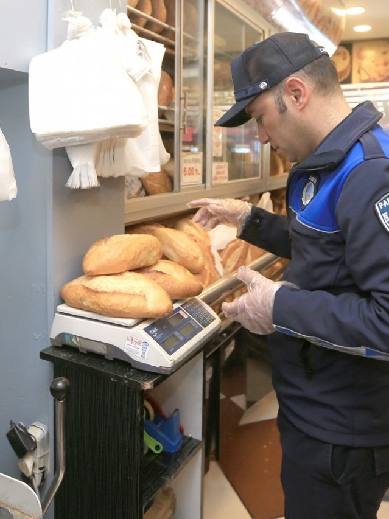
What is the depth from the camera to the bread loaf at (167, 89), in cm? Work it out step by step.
Opposite edges: (165, 71), (161, 108)
Physical size across the line of sight: about 15.7 cm
Size in the image = sqrt((165 - 161)^2 + (108 - 71)^2) = 37 px
Focal length: about 540 px
Depth = focal length * physical size / size in the image = 540 * 15.7 / 37 = 229.1 cm
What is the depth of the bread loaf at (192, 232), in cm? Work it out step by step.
Opposite edges: (174, 224), (211, 246)
Physical size across the line of sight: about 18.9 cm
Size in the image = sqrt((211 - 174)^2 + (246 - 224)^2) = 43 px
Depth = focal length * physical size / size in the image = 540 * 18.9 / 43 = 237.3 cm
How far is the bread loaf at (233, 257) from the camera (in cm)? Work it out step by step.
Opposite edges: (235, 239), (234, 271)
Physical size across the line of sight: about 14.8 cm
Size in the image = sqrt((235 - 234)^2 + (271 - 239)^2) = 32 px
Depth = focal length * physical size / size in the image = 540 * 14.8 / 32 = 249.8 cm
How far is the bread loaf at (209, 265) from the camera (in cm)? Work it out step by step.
Opposite edges: (201, 247), (213, 283)
Physical size across the line of sight: about 15.0 cm
Size in the image = sqrt((213 - 201)^2 + (283 - 247)^2) = 38 px
Depth = focal length * physical size / size in the image = 540 * 15.0 / 38 = 213.2 cm
